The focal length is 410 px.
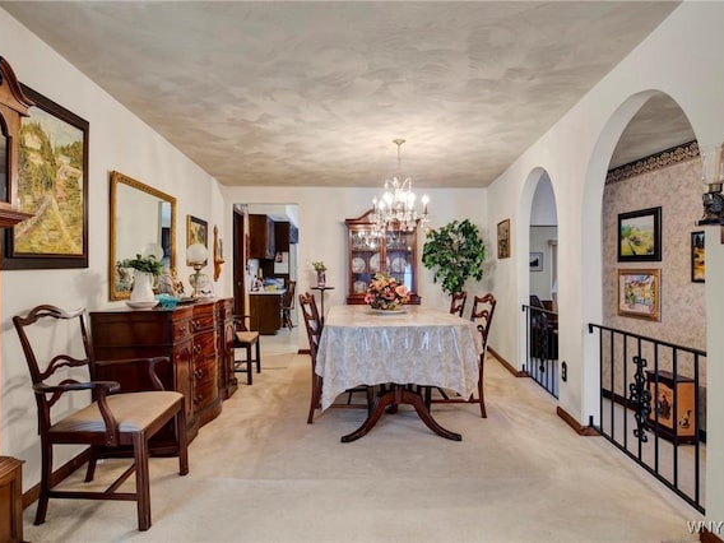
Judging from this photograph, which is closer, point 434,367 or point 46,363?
point 46,363

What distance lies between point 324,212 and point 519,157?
2762mm

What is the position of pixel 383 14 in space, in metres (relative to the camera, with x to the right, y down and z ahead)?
(0.10, -1.21, 1.95)

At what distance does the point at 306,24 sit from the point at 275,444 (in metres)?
2.59

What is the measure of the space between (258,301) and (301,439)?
16.3ft

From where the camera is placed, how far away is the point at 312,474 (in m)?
2.44

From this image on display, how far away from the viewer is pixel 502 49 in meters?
2.26

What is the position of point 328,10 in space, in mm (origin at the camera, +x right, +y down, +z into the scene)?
(-158, -1215, 1922)

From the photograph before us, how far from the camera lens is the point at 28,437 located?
6.90 ft

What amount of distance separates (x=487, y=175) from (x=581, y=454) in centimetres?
355

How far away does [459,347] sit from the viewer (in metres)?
2.97

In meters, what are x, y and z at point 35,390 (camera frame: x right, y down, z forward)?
(-1.53, 0.56, 1.91)

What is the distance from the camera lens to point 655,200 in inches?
152

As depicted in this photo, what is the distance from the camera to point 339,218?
6.03m

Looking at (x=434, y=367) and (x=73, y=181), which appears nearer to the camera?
(x=73, y=181)

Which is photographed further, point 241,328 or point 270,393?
point 241,328

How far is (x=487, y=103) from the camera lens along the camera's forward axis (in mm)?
3011

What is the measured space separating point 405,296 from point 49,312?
2622mm

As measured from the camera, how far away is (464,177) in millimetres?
5416

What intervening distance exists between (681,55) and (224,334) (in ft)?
12.1

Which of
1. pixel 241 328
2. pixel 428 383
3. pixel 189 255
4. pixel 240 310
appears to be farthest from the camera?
pixel 240 310

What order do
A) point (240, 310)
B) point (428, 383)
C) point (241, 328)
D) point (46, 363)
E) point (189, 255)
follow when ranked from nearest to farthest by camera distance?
point (46, 363), point (428, 383), point (189, 255), point (241, 328), point (240, 310)

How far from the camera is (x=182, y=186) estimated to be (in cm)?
429
